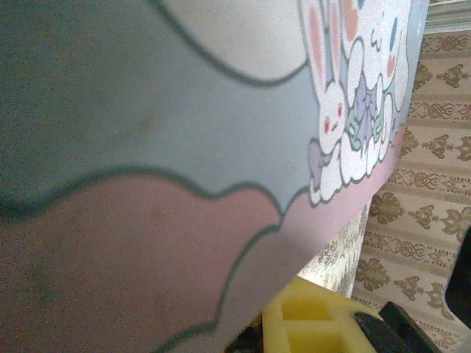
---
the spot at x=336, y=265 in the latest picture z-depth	40.0 cm
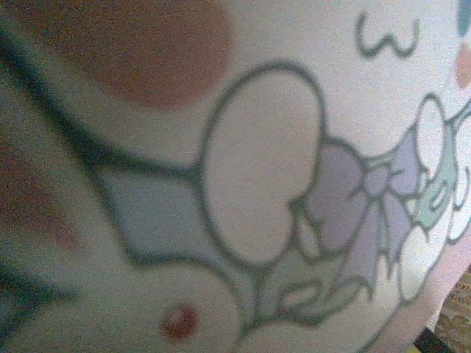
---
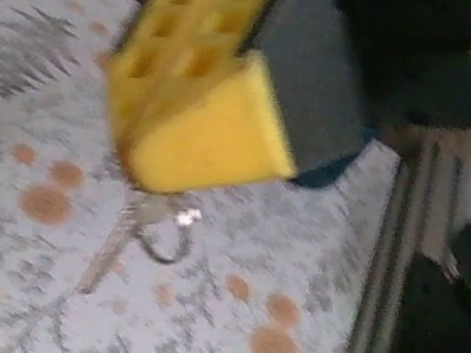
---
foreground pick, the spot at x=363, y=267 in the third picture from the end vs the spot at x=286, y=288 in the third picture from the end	the spot at x=286, y=288 in the third picture from the end
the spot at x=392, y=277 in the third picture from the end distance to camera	56.9 cm
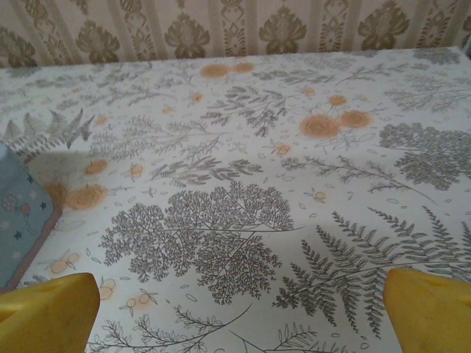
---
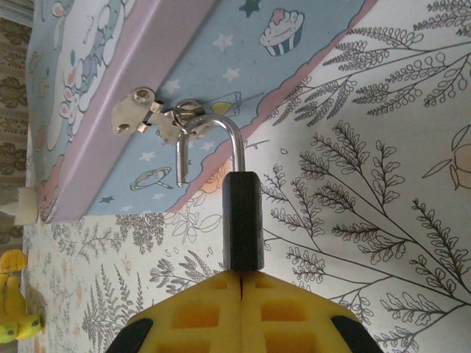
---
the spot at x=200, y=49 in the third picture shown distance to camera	16.3 cm
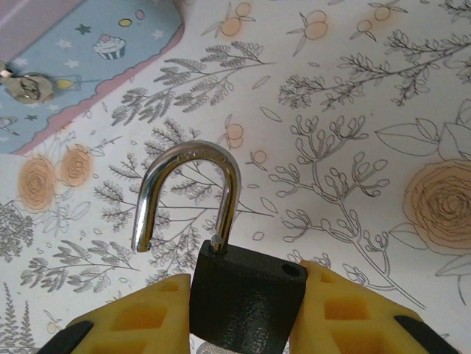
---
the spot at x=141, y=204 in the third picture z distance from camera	17.4 cm
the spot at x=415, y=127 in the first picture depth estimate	58.4 cm
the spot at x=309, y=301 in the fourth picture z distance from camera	18.9 cm
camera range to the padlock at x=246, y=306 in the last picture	7.9 cm
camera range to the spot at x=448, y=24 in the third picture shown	18.4 cm
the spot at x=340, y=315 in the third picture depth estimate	54.8 cm
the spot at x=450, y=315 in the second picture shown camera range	48.9 cm
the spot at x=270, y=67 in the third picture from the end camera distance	40.1 cm
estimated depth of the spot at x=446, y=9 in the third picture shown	18.2 cm
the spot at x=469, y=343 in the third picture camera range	50.4 cm
